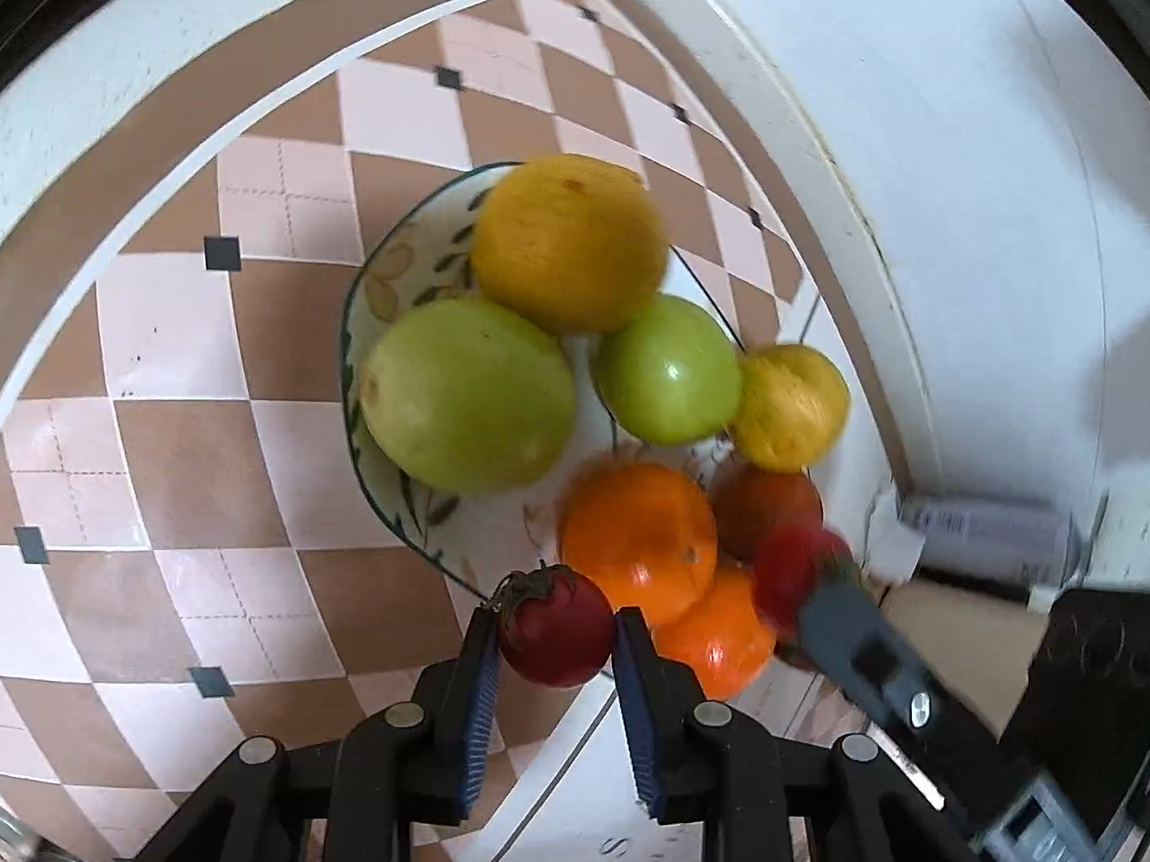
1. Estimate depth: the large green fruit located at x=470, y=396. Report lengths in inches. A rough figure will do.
About 5 in
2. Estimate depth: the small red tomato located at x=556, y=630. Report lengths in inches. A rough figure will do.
About 4 in
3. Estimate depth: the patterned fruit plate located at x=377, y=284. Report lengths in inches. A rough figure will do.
About 6 in
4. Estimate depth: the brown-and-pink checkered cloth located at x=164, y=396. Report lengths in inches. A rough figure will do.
About 4 in
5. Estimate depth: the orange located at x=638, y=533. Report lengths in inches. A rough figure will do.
About 7 in
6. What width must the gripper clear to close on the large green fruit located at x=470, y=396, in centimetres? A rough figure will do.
About 7 cm
